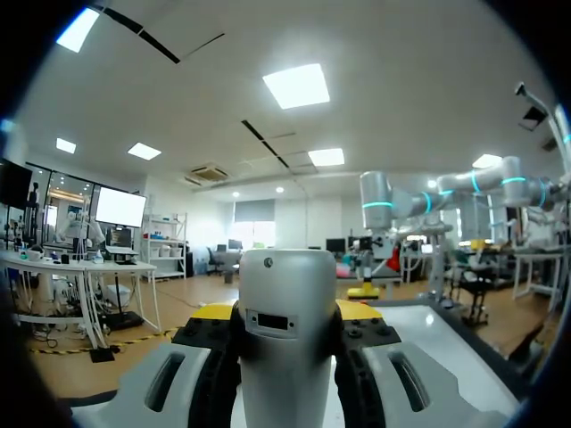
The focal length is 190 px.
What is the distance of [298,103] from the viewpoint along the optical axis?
188.6cm

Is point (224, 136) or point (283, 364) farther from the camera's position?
point (224, 136)

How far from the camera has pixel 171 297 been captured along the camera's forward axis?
264.6cm

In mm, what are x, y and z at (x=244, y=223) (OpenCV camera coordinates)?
(-1456, 85, 5868)

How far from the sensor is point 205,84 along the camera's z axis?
149.7 centimetres

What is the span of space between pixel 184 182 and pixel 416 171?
19.073 ft

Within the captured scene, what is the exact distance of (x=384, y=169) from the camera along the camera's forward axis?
368.5 centimetres

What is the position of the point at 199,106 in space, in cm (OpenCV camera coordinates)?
(-113.0, -142.5, 184.5)

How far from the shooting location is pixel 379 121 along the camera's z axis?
2.14 m

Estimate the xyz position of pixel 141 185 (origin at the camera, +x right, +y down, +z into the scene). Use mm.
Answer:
(-3833, -899, 3709)

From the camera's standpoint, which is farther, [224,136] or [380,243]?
[224,136]

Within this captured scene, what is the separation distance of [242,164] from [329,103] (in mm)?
2327

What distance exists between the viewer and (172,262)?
14.101ft

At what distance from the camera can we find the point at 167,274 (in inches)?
150.23

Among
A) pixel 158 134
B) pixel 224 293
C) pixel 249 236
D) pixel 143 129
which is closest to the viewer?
pixel 143 129

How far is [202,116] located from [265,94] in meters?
0.93

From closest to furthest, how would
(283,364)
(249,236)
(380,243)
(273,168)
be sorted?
1. (283,364)
2. (380,243)
3. (273,168)
4. (249,236)

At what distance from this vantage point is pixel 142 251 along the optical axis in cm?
345.2

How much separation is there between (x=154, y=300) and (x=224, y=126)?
237.5cm

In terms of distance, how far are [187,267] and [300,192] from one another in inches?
149.43

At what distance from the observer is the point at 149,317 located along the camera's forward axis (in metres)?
1.66

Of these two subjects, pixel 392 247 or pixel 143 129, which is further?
pixel 143 129

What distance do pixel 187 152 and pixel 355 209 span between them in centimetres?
439.3
